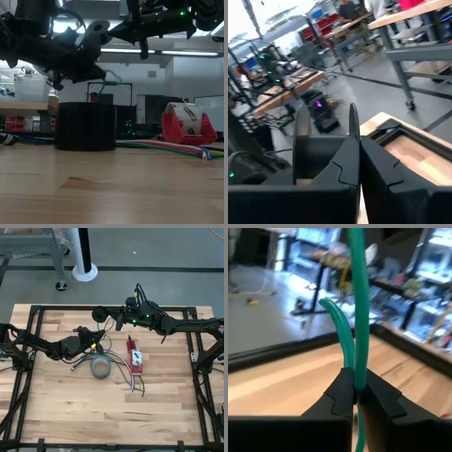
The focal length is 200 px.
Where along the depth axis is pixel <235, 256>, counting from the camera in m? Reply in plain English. Measured from the camera, pixel <235, 256> is 3.94m away.
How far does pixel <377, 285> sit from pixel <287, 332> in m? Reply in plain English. The estimated distance from pixel <377, 285> to pixel <287, 332> is 1.13m.
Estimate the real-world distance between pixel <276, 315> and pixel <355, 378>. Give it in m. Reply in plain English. Taking depth into account, pixel <276, 315> and pixel <355, 378> are 2.79m apart.
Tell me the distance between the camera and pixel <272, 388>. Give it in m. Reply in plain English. Pixel <272, 388> has a depth from the camera of 0.32m.
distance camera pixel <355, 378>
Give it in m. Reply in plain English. The camera depth at pixel <355, 378> is 0.09m.
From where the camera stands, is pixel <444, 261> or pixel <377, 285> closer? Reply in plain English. Comparing pixel <444, 261> and pixel <377, 285>, the smaller distance from the camera belongs to pixel <377, 285>.
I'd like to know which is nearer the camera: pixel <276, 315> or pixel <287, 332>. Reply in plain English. Of pixel <276, 315> and pixel <287, 332>, nearest the camera position is pixel <287, 332>.
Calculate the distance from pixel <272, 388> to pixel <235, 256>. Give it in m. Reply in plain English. Pixel <272, 388> and pixel <235, 256> sit about 4.48m from each other.
